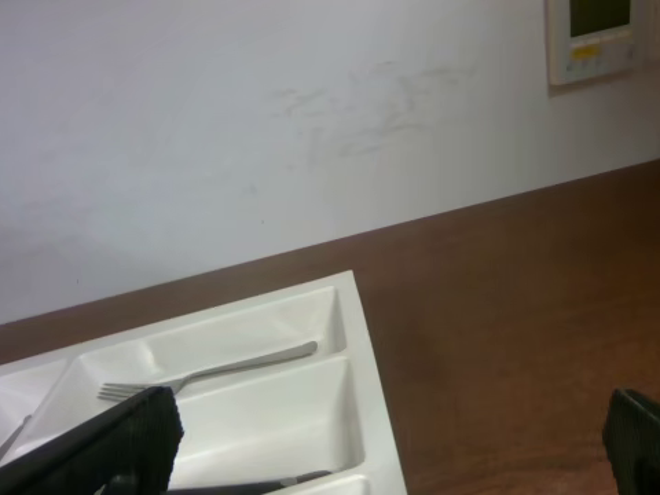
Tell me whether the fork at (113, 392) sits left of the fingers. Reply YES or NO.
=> YES
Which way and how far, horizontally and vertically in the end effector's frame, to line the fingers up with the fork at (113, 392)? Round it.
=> The gripper should go 0.25 meters to the left and 0.22 meters down.
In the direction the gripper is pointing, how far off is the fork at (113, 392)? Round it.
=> Looks like 0.24 meters.
